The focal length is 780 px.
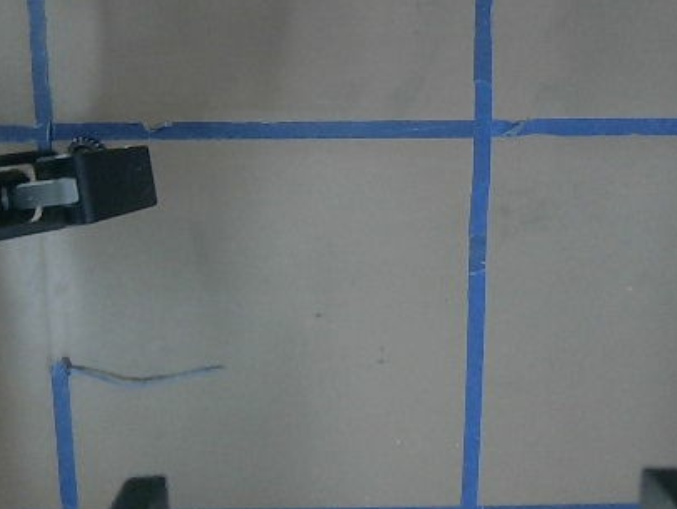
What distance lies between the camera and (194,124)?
1.427 ft

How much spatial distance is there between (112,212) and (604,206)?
0.283 meters

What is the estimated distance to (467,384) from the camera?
47.6 centimetres

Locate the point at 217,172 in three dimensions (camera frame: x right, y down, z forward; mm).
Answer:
(-69, -47, 442)

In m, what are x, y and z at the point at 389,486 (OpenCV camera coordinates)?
(0.032, 0.144, 0.491)

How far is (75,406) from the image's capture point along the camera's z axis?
47.5 cm

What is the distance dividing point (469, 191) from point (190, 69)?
17.2 cm

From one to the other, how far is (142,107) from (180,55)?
0.119 feet

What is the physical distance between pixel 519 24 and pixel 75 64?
0.247 m

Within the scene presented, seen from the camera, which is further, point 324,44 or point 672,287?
point 672,287

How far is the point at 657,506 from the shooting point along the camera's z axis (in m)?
0.139

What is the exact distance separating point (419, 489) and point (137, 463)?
0.573 ft

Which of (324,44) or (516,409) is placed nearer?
(324,44)

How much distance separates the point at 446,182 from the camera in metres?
0.445

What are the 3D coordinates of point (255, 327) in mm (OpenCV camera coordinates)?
(-49, 43, 465)

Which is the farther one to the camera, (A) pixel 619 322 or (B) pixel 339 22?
(A) pixel 619 322

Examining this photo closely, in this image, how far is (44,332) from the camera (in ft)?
1.520

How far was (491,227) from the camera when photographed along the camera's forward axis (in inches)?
17.81

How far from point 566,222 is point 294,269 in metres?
0.161

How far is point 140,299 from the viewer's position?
0.459 meters

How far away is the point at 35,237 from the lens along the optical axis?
45.0cm
